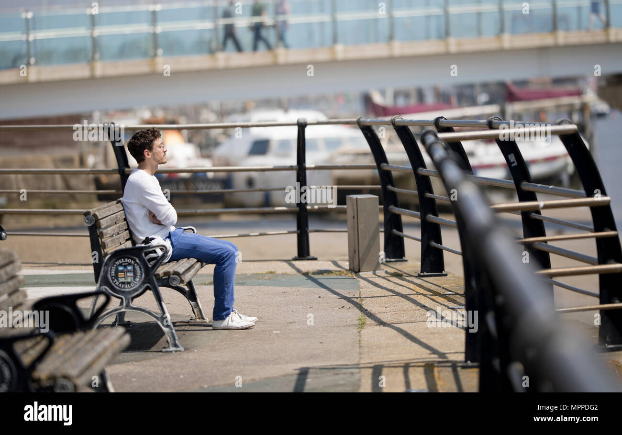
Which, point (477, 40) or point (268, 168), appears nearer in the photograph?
point (268, 168)

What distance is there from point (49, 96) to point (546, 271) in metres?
40.4

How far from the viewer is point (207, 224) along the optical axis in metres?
56.6

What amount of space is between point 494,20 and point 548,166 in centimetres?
2591

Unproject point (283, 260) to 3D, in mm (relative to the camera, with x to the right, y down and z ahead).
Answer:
(-309, 479, 17094)

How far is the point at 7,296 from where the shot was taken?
7.30 metres

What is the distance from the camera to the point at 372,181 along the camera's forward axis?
191ft

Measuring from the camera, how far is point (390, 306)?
1146 centimetres

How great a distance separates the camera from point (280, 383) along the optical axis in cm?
802

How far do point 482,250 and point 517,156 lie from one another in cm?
577

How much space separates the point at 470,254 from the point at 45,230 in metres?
44.7

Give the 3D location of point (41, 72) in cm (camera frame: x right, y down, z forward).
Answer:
(-796, -427, 4491)

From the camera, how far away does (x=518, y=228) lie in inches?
2110

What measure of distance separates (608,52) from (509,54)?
3554 mm

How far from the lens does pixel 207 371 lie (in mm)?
8578

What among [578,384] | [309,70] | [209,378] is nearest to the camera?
[578,384]

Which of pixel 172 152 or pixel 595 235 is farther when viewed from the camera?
pixel 172 152

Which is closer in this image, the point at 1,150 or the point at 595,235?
the point at 595,235

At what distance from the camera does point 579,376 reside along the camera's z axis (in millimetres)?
3297

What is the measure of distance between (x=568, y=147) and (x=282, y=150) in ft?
188

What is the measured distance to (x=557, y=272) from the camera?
7.82m

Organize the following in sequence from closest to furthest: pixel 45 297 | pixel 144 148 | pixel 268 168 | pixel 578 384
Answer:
1. pixel 578 384
2. pixel 45 297
3. pixel 144 148
4. pixel 268 168

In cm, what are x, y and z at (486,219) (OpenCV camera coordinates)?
(53, 1, 459)
